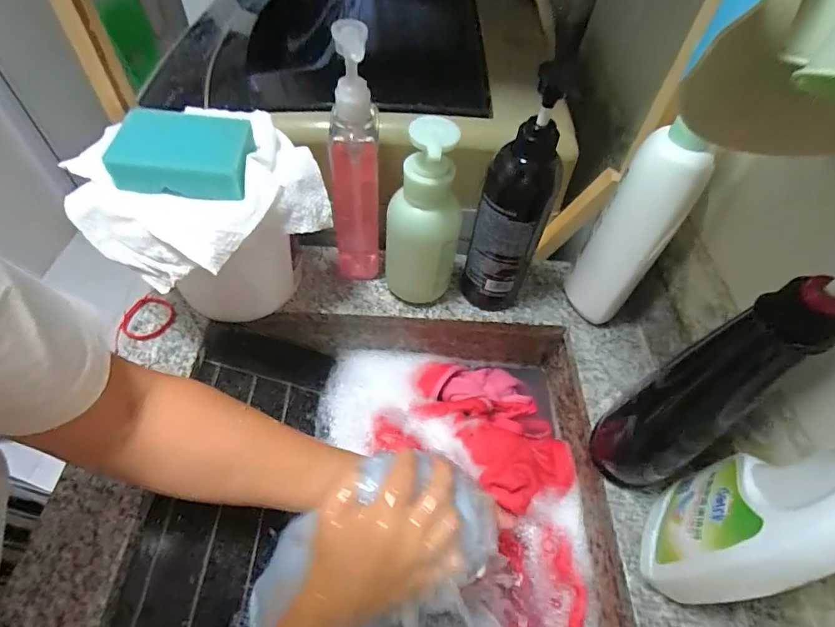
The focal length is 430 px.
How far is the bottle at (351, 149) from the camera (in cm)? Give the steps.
Edge pixels: (353, 18), (354, 279)
Actual span ≈ 25.9 cm
Span in pixels = √((354 - 353)² + (279 - 18)²) = 261 px
Depth = focal length · actual span / span in pixels = 430 · 25.9 / 261 = 42.7 cm
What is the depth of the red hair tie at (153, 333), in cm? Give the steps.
Edge pixels: (128, 338), (167, 299)
Actual span ≈ 5.8 cm
Span in pixels = √((167 - 128)² + (338 - 299)²) = 55 px
Depth = focal length · actual span / span in pixels = 430 · 5.8 / 55 = 45.3 cm
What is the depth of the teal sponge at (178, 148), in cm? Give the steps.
Edge pixels: (104, 152), (245, 167)
Actual span ≈ 11.8 cm
Span in pixels = √((245 - 104)² + (167 - 152)²) = 142 px
Depth = focal length · actual span / span in pixels = 430 · 11.8 / 142 = 35.7 cm
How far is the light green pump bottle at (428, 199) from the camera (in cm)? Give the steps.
Edge pixels: (423, 116), (423, 305)
Actual span ≈ 18.9 cm
Span in pixels = 305 - 116 = 189 px
Depth = focal length · actual span / span in pixels = 430 · 18.9 / 189 = 43.0 cm
